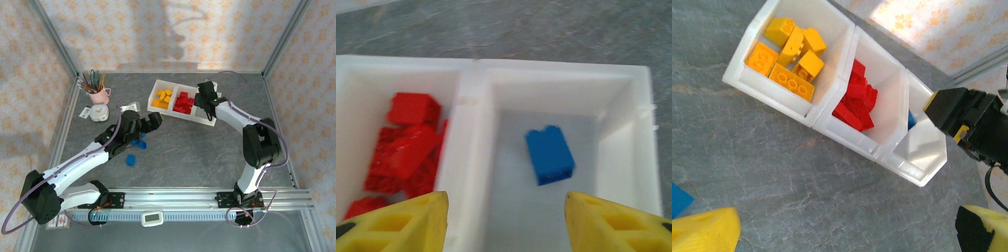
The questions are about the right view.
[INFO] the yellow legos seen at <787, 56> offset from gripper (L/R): Left: 8.4 cm.
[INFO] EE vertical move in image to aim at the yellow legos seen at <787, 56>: Up.
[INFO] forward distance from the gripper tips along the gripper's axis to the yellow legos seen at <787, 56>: 26.0 cm.
